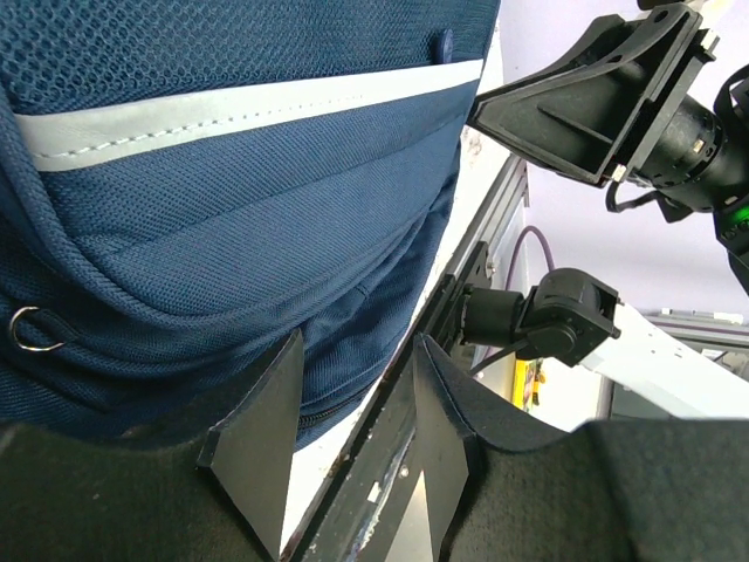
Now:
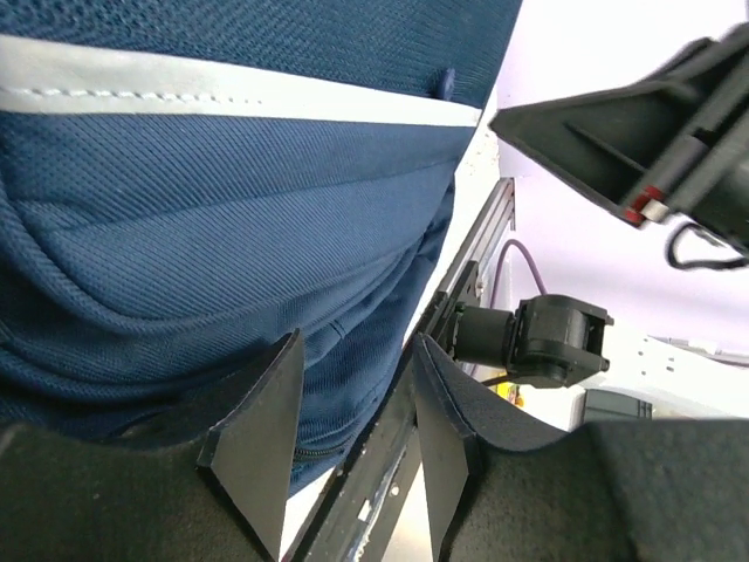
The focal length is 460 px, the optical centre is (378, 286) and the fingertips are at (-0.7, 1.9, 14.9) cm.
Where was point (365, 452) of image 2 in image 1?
[372, 437]
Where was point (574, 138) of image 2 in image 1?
[548, 120]
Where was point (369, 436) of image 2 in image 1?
[375, 421]
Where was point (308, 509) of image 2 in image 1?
[316, 491]
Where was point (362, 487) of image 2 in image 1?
[370, 470]
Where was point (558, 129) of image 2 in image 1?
[534, 113]
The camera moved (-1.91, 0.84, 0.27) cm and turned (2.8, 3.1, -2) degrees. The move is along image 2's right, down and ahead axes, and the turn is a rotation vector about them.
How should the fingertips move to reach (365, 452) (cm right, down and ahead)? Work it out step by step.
In image 1: (372, 437)
Lens distortion: small
With the camera's turn undone = (372, 437) rotated by (-2.8, -3.1, 2) degrees = (341, 462)
Disparity in x = 341 - 365 = -24 px
Pixels from centre = 341 - 378 = -37 px
Depth = (focal length * move right - pixels from centre * move ahead) / disparity = (460 * (-1.91) - (-37) * 0.27) / (-24) = (-878.6 - (-9.99)) / (-24) = -868.61 / (-24) = 36.2 cm
Right of the camera = (x - centre x) * depth / focal length = (365 - 378) * 36.2 / 460 = -1.0 cm
Down from the camera = (y - centre y) * depth / focal length = (452 - 286) * 36.2 / 460 = 13.1 cm
Offset = (right, down, depth) - fingertips = (-1.0, 13.1, 36.2) - (-0.7, 1.9, 14.9) = (-0.3, 11.2, 21.3) cm
Would closing now pinch that exact spot? no
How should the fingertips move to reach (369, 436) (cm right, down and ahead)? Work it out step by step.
In image 1: (375, 421)
Lens distortion: small
With the camera's turn undone = (375, 421) rotated by (-2.8, -3.1, 2) degrees = (345, 445)
Disparity in x = 345 - 369 = -24 px
Pixels from centre = 345 - 378 = -33 px
Depth = (focal length * move right - pixels from centre * move ahead) / disparity = (460 * (-1.91) - (-33) * 0.27) / (-24) = (-878.6 - (-8.91)) / (-24) = -869.69 / (-24) = 36.2 cm
Right of the camera = (x - centre x) * depth / focal length = (369 - 378) * 36.2 / 460 = -0.7 cm
Down from the camera = (y - centre y) * depth / focal length = (436 - 286) * 36.2 / 460 = 11.8 cm
Offset = (right, down, depth) - fingertips = (-0.7, 11.8, 36.2) - (-0.7, 1.9, 14.9) = (0.0, 9.9, 21.3) cm
Would closing now pinch that exact spot? no
